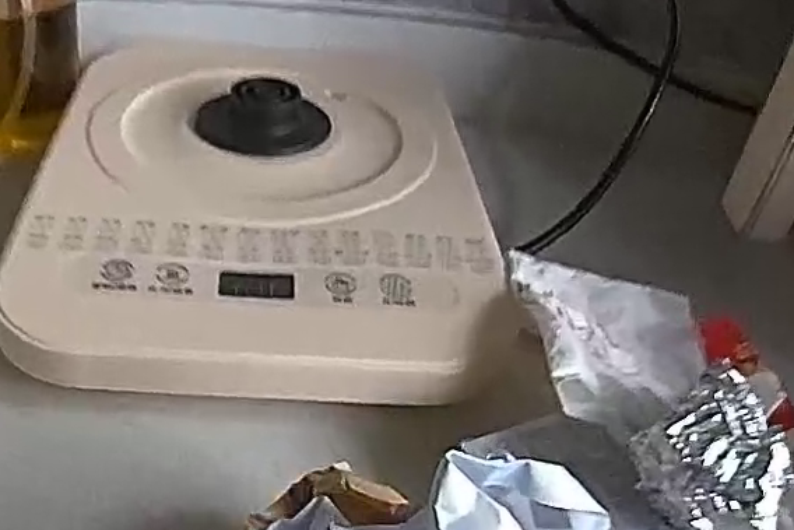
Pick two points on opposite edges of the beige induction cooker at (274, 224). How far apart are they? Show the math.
Real span ≈ 16.9 cm
Endpoints: (19, 208), (495, 238)
Apparent span = √((495 − 19)² + (238 − 208)²) = 477 px
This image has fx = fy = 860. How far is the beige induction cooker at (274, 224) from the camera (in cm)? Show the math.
Distance from the camera = focal length × real span / apparent span = 860 × 16.9 / 477 = 30.5 cm
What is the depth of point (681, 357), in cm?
27.1
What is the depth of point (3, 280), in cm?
26.2
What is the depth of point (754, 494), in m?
0.185
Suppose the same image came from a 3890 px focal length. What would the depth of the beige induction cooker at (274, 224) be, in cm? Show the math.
Distance from the camera = focal length × real span / apparent span = 3890 × 16.9 / 477 = 137.8 cm
